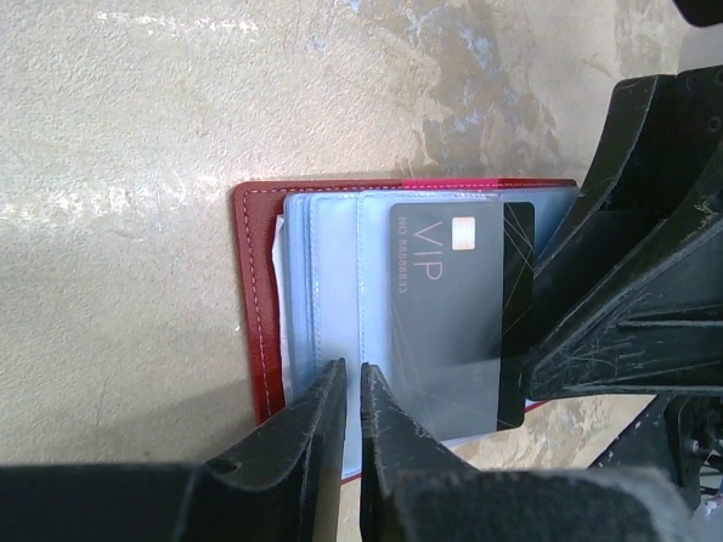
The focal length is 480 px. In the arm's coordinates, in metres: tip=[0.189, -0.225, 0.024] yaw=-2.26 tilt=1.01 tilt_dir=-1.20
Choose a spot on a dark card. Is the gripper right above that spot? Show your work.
Dark card: pixel (462, 255)
Going straight down, the gripper lands at: (350, 373)
Offset right in the picture ≈ 0.036 m
Offset up in the picture ≈ 0.038 m
Picture right, in the arm's axes = (cos(yaw), sin(yaw)) = (cos(-2.26), sin(-2.26)) = (-0.636, -0.772)
Picture up, in the arm's axes = (-sin(yaw), cos(yaw)) = (0.772, -0.636)
Move = offset right × picture right + offset up × picture up = 0.036 × (-0.636, -0.772) + 0.038 × (0.772, -0.636) = (0.006, -0.052) m
Target = tip + move = (0.189, -0.225) + (0.006, -0.052) = (0.195, -0.277) m
Length of the move = √(0.006² + (-0.052)²) = 0.052 m
Lined up (within 0.02 m)? 0.052 ≥ 0.02, so no
